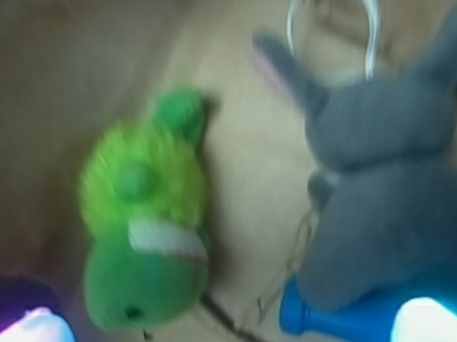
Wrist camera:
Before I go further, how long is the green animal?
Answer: About 6.0 cm, I think.
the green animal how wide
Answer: I'd say 3.8 cm.
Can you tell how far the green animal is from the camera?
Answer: Roughly 12.4 cm.
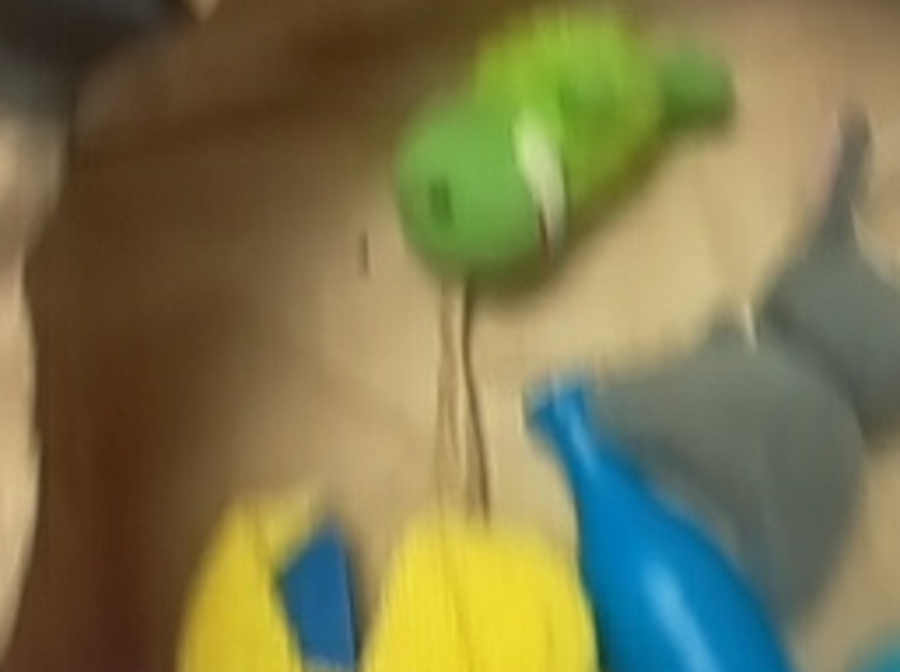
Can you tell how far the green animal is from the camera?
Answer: Roughly 22.1 cm.
